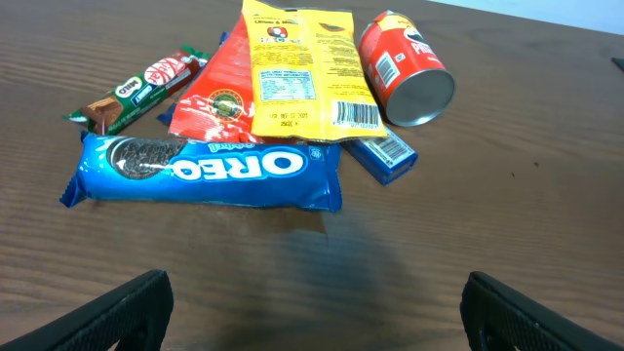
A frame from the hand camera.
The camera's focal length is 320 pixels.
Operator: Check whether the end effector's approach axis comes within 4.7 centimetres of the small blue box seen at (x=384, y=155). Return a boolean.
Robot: False
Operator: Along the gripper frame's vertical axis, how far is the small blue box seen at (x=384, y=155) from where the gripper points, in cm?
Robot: Down: 2.9 centimetres.
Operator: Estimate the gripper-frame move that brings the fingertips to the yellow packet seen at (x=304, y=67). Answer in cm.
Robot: Left: 0.8 centimetres; up: 3.7 centimetres; forward: 20.4 centimetres.
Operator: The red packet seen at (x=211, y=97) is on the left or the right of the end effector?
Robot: Left.
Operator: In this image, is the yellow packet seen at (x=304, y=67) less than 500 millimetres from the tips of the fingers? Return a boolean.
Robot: True
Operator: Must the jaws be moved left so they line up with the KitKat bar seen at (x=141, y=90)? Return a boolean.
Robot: True
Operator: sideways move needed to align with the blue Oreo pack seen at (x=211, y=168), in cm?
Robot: Left: 6.8 centimetres.
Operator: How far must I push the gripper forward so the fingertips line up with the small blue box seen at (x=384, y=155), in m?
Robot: Roughly 0.175 metres.
